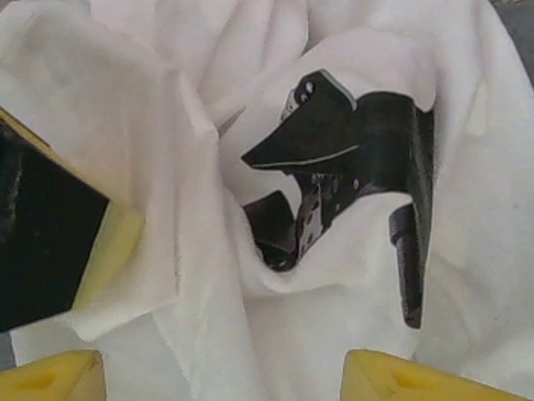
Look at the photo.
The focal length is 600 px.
gap fingertips the t-shirt at 245,6 (cm):
17
